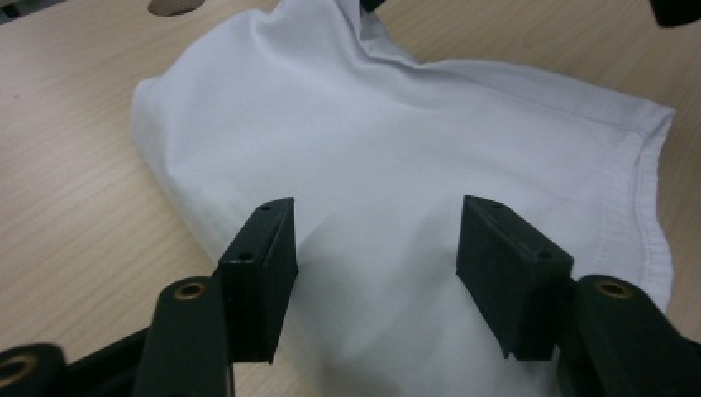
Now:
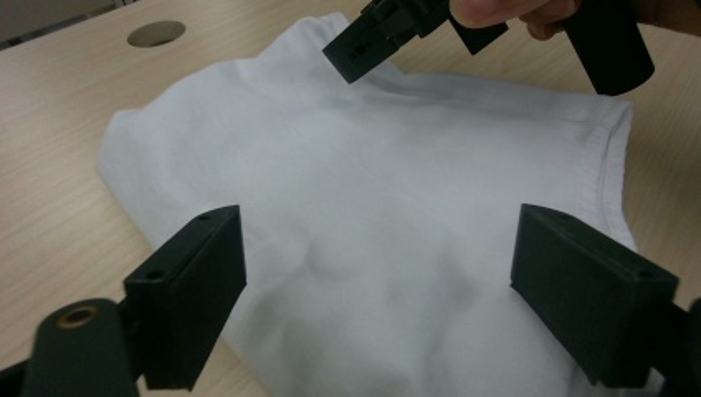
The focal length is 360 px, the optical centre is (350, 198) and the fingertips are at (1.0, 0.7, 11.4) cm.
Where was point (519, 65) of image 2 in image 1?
[545, 42]
